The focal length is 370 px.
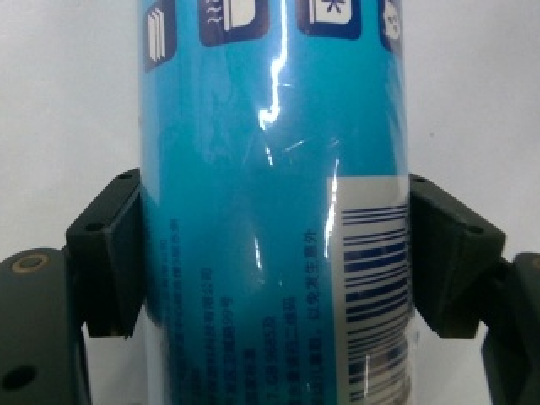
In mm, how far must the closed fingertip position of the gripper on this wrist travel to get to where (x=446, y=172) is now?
59

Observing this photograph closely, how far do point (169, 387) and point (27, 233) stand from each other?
0.08m

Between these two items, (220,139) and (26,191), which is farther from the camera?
(26,191)

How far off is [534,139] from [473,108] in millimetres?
24

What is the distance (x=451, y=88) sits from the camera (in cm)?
12.5

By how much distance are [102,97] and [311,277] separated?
9.3 centimetres

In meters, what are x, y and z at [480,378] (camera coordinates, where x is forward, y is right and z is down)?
(0.128, 0.071, 0.060)

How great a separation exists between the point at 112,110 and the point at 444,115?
0.355 feet

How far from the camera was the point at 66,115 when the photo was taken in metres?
0.11

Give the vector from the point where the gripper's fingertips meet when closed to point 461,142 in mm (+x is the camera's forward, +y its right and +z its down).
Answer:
(14, 61, -22)

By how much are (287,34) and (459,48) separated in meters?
0.10

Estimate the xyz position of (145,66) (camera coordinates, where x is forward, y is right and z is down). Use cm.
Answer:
(6.6, -2.3, -2.5)

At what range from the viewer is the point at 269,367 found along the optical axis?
0.176ft

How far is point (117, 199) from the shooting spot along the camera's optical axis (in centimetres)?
7.5

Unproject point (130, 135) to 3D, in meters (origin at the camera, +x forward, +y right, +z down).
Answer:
(0.113, -0.044, -0.021)

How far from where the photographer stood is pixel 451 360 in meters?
0.13

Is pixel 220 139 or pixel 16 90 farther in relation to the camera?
pixel 16 90

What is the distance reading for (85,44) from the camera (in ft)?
0.36

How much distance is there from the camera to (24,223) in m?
0.11

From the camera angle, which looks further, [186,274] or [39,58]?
[39,58]

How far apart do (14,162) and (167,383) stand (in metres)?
0.09

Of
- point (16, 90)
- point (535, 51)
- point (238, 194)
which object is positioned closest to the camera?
point (238, 194)

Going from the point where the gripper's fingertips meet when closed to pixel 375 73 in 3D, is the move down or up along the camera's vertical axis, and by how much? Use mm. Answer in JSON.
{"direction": "up", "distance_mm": 23}

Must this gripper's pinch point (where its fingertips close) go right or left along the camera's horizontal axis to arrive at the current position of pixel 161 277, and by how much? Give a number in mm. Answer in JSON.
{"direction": "left", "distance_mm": 21}

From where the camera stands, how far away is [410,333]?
65mm

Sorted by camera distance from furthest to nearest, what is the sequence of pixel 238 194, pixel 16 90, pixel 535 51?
1. pixel 535 51
2. pixel 16 90
3. pixel 238 194

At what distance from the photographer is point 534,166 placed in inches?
5.12
